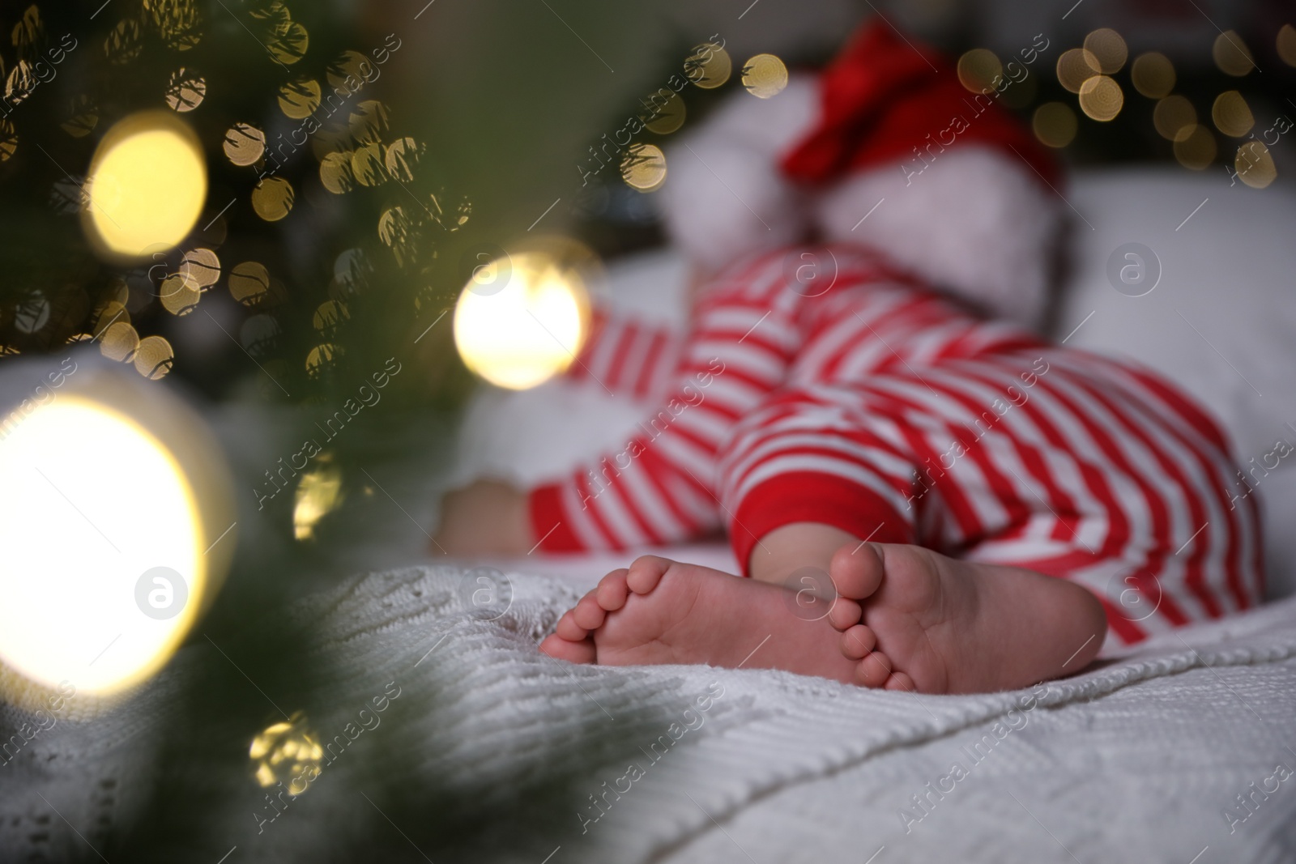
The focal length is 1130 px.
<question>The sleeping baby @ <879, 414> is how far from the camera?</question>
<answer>461 mm.</answer>
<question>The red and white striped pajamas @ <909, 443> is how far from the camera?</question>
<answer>450 mm.</answer>
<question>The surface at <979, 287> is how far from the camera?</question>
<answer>649 mm.</answer>
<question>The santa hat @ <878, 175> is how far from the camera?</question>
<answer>673 mm.</answer>
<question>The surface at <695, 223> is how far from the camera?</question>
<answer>706 mm.</answer>
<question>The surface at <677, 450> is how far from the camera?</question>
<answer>593 mm.</answer>
